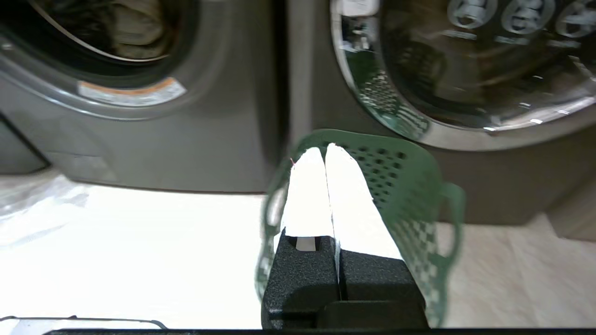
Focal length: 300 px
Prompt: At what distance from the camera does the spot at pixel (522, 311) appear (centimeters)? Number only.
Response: 67.1

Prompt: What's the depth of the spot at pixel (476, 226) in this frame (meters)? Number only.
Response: 0.805

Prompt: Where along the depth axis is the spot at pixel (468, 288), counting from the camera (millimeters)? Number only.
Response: 706

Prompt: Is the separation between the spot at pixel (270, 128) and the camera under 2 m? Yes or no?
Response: Yes.

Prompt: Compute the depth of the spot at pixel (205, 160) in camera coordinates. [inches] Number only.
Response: 29.9

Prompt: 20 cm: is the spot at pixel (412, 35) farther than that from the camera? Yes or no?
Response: Yes.

